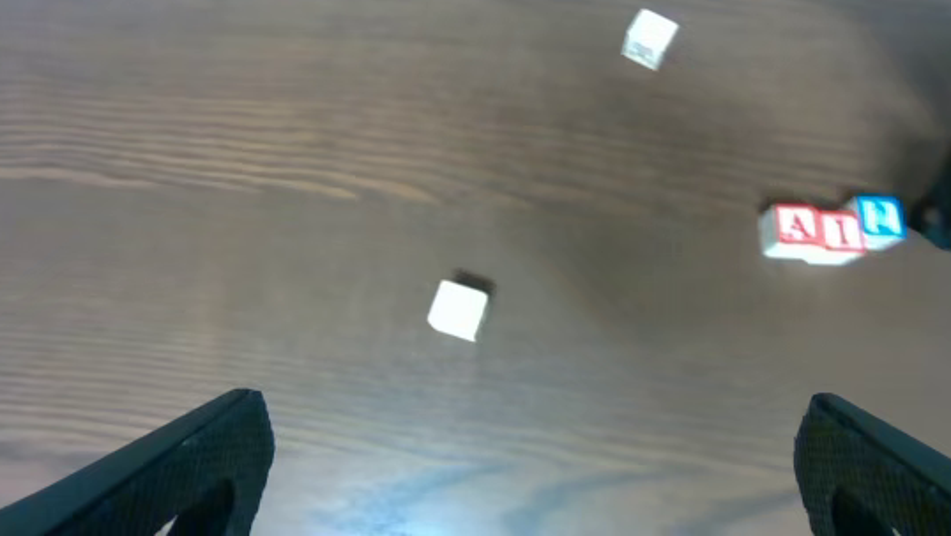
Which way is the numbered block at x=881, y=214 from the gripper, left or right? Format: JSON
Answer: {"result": "right"}
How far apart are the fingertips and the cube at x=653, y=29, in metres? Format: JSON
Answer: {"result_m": 0.419}
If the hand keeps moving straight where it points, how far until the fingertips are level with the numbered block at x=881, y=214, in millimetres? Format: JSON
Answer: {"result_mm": 293}
